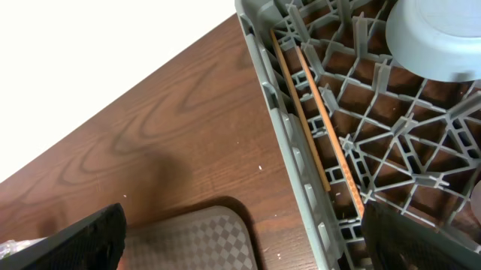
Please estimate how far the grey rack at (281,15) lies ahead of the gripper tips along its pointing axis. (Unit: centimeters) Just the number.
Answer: 31.2
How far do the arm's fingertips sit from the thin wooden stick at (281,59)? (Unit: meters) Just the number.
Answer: 0.290
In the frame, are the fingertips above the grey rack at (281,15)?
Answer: nope
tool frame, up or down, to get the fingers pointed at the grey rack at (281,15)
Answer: up
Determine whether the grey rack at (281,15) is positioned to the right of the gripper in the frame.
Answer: yep
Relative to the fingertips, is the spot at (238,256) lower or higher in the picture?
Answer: lower
